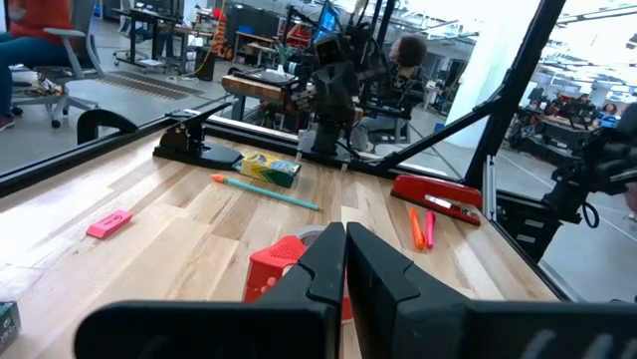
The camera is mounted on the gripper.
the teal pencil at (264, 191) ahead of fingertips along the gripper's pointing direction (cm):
40.1
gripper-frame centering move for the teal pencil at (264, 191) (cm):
left by 10.5, down by 14.3
